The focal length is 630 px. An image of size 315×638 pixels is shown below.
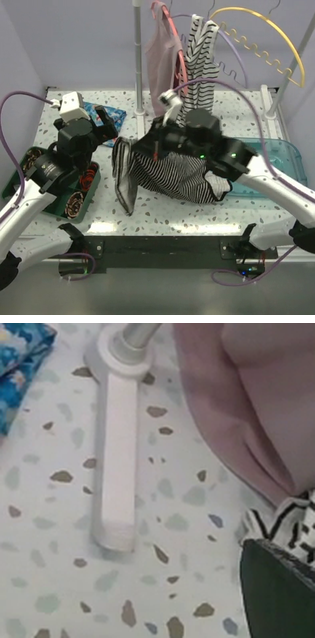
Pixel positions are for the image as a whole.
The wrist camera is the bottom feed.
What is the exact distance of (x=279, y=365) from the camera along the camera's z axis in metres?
0.52

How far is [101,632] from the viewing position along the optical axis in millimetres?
482

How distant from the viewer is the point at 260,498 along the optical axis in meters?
0.59

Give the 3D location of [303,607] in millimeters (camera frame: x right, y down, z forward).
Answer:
(25, 22, 112)

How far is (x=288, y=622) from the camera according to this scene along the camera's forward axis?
12.0 cm

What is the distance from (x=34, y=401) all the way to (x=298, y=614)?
450mm

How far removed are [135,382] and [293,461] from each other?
6.04 inches

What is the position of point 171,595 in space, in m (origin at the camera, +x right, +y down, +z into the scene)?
(0.011, 0.093, 0.517)

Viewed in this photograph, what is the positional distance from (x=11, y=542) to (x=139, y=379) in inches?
7.44

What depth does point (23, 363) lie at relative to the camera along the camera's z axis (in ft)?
1.69

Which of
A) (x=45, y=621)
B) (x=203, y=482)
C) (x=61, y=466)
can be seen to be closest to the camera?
(x=45, y=621)

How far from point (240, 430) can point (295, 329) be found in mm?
145

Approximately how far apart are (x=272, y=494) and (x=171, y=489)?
94 millimetres

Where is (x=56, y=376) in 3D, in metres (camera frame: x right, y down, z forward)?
(-0.091, -0.094, 0.553)

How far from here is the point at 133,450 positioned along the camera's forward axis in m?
0.53

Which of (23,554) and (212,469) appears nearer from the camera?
(23,554)

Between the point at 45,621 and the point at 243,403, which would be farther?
the point at 243,403

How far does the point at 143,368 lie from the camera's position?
0.56 meters

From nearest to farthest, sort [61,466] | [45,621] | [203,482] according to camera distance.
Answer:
[45,621] < [61,466] < [203,482]

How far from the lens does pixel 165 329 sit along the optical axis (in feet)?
2.05

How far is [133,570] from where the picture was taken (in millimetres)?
513

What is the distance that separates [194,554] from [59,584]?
122 mm

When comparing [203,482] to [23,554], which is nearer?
[23,554]
